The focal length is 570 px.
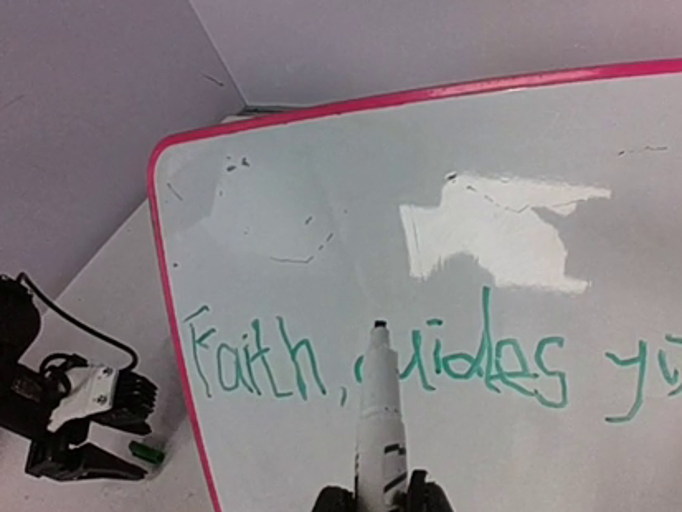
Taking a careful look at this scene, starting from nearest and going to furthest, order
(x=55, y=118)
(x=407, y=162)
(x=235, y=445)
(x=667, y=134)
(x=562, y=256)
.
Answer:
(x=667, y=134), (x=562, y=256), (x=407, y=162), (x=235, y=445), (x=55, y=118)

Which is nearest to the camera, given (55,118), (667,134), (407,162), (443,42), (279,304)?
(667,134)

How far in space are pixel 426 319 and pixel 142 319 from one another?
486mm

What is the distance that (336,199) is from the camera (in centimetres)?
26.5

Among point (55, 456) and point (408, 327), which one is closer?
point (408, 327)

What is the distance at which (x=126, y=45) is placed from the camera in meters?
0.799

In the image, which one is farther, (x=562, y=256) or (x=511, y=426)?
(x=511, y=426)

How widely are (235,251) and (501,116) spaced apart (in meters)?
0.155

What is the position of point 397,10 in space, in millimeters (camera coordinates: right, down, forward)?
(65, -294, 638)

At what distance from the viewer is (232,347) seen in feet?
1.039

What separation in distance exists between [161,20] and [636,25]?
0.698m

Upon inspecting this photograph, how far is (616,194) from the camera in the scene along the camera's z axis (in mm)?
205

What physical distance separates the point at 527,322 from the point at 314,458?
0.146 metres

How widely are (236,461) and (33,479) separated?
0.365 m

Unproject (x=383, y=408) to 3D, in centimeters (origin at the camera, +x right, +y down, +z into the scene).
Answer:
(0.8, 3.1, 11.2)

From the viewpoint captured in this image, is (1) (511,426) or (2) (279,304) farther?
(2) (279,304)

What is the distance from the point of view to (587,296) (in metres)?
0.219

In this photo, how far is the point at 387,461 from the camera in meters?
0.100

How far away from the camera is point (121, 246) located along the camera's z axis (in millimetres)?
792

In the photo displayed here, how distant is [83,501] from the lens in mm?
496

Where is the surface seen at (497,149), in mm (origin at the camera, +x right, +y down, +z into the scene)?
(64, -43, 224)

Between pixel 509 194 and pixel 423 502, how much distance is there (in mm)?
165

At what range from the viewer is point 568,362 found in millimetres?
228
